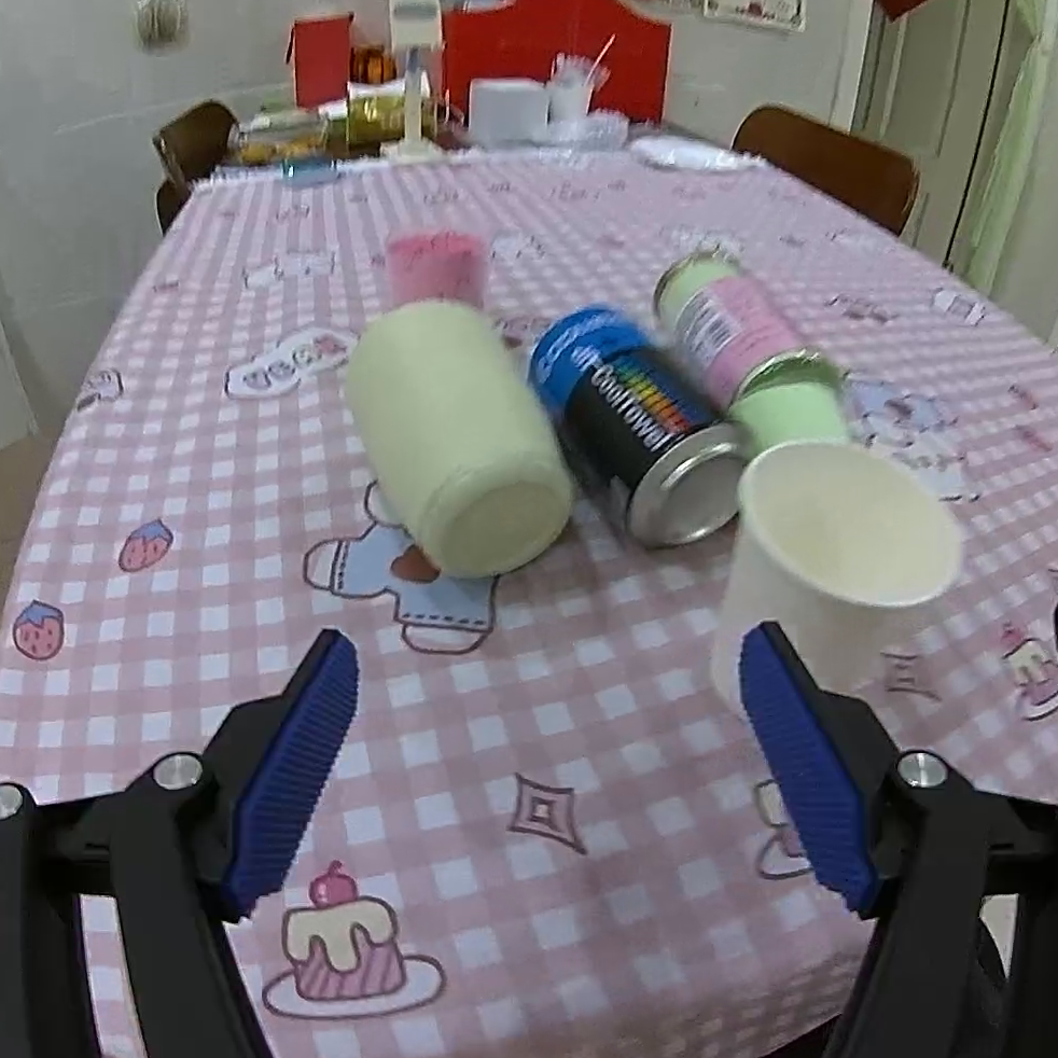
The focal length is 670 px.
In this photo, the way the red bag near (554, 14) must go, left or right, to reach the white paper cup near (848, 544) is right.
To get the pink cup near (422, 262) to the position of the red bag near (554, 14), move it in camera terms 8 centimetres right, 67 centimetres up and 60 centimetres forward.
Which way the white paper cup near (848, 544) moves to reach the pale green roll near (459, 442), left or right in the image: left.
